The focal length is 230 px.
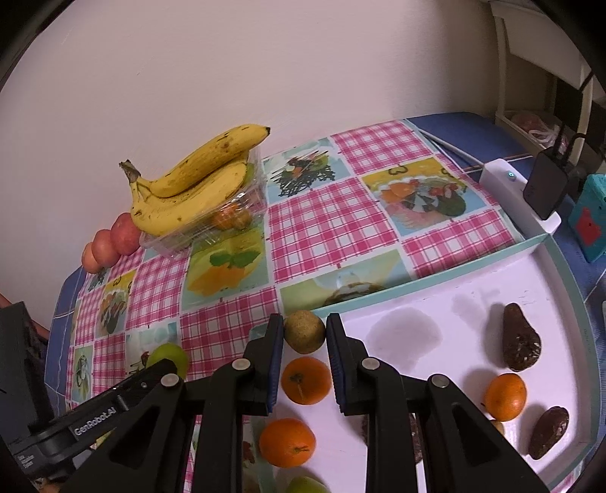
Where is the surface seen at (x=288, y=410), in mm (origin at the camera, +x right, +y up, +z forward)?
(-10, -115, 152)

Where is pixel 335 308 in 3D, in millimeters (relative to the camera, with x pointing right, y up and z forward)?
(24, -34, 162)

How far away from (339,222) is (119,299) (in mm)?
354

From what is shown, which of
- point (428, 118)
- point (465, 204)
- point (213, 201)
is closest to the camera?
point (465, 204)

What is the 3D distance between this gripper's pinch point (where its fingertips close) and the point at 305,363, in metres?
0.04

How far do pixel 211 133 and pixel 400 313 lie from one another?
1.173ft

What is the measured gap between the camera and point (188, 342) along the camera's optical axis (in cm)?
21.4

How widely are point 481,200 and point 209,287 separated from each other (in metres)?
0.31

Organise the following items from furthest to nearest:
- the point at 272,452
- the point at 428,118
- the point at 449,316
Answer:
the point at 428,118, the point at 449,316, the point at 272,452

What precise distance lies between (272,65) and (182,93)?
14.1cm

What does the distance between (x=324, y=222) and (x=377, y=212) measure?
0.06 m

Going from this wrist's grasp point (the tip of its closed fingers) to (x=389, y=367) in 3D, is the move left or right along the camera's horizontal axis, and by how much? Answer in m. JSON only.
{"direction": "right", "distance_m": 0.031}

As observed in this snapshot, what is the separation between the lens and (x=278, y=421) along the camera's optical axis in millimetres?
128

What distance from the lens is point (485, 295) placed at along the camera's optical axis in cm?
14.7

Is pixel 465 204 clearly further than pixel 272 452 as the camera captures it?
Yes

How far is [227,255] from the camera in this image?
0.26 metres

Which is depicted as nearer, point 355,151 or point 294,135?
point 355,151

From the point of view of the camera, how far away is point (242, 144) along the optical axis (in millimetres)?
236

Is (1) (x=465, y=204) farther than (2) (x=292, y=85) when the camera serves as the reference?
No

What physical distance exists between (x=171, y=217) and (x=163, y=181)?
5.8cm

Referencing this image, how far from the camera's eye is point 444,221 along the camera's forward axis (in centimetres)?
19.0

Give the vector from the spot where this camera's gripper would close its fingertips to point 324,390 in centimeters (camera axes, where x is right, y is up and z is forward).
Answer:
(1.4, -4.9, 0.6)

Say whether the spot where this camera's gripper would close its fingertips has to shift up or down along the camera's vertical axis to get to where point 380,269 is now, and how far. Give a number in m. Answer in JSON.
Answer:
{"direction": "up", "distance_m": 0.029}

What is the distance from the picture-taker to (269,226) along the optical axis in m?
0.26

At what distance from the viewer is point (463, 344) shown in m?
0.14

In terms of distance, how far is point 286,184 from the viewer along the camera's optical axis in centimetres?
30.6

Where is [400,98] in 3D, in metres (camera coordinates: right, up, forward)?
(0.166, 0.272, 0.295)
